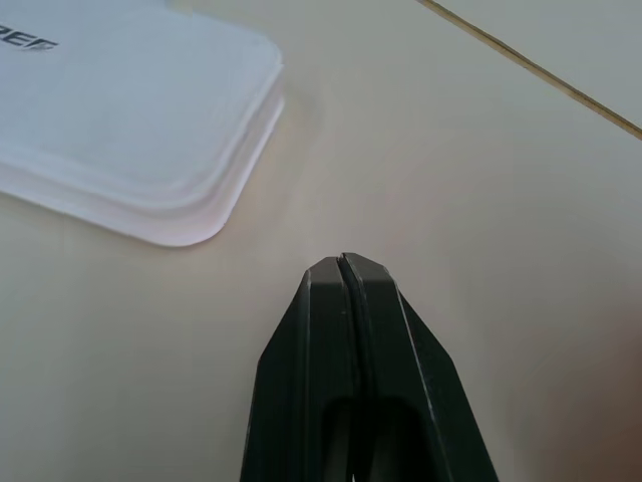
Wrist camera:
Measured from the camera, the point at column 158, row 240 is 111 mm away.
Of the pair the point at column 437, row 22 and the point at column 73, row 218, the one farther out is the point at column 437, row 22.
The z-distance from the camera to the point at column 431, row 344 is 63 mm.
